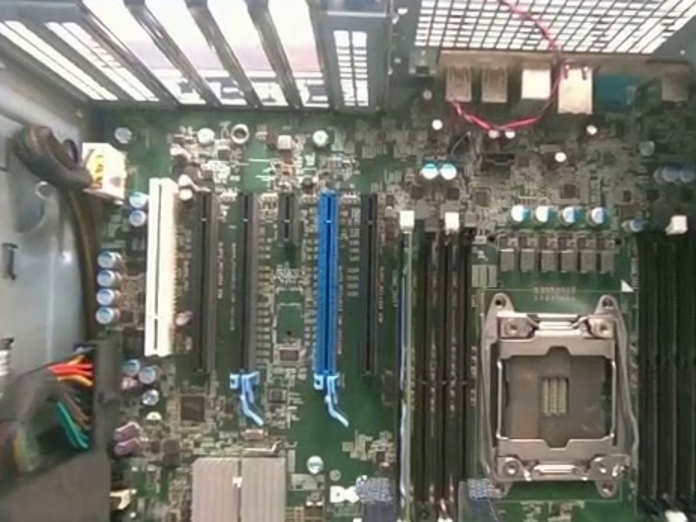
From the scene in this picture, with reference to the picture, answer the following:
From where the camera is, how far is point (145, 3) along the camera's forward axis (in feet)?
0.682

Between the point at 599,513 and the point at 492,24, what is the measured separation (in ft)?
0.807

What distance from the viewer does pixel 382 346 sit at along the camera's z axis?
0.996 ft

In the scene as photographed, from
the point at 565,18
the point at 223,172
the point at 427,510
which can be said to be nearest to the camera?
the point at 565,18

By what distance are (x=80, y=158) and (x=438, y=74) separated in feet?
0.601

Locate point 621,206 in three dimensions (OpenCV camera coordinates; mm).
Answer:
(145, -29, 303)

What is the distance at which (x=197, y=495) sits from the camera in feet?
0.957

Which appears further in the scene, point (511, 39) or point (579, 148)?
point (579, 148)

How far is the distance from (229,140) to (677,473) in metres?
0.290

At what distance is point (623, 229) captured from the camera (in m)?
0.302

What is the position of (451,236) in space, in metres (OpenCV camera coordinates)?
(0.053, -0.012, 0.299)

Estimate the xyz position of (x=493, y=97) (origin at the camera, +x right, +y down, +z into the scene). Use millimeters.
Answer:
(73, -82, 293)

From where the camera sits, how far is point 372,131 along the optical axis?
0.312 metres

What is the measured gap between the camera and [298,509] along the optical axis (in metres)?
0.300

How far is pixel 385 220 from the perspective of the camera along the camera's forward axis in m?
0.308

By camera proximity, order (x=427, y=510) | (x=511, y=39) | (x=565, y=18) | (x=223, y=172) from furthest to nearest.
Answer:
(x=223, y=172) → (x=427, y=510) → (x=511, y=39) → (x=565, y=18)

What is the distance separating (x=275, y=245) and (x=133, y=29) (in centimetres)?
12.1

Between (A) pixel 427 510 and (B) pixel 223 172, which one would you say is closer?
(A) pixel 427 510

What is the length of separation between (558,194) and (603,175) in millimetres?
27

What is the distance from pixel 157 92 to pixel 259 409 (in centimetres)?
16.3

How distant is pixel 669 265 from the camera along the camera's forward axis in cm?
29.7

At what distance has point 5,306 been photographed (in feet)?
0.821

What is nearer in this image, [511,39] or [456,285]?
[511,39]
